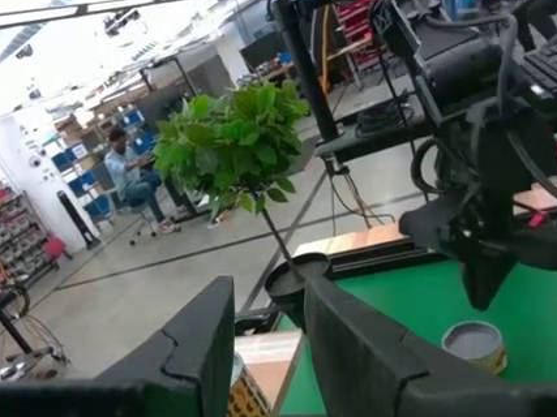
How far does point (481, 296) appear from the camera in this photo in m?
0.47

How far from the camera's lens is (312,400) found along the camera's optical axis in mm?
592

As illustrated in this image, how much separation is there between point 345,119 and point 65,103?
15.328ft

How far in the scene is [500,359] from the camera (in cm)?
50.6

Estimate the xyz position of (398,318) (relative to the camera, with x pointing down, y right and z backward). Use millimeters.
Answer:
(172, 184, -674)

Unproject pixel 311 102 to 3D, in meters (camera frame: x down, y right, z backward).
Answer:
(-0.291, 0.085, -1.184)

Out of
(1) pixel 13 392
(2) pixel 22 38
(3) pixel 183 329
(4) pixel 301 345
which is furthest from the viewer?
(2) pixel 22 38

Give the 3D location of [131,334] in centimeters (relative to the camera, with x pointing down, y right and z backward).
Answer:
(88.5, -103.7, -284.9)

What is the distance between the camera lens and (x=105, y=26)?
487.9cm

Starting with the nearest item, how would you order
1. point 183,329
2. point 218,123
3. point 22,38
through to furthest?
point 183,329
point 218,123
point 22,38

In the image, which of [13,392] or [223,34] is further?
[223,34]

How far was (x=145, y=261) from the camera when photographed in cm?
413.4

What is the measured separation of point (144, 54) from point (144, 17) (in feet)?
1.35

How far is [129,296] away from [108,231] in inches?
86.44

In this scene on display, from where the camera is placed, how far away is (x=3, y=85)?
4.43 meters

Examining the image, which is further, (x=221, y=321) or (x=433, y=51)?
(x=433, y=51)

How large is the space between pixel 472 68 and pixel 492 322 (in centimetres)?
34.4

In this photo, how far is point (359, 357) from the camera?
0.07 meters

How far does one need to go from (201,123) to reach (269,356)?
29.7 centimetres

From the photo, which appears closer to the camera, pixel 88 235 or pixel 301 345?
pixel 301 345

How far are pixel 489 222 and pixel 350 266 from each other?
443 millimetres

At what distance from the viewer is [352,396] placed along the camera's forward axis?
75mm

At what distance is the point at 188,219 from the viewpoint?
4.79 meters
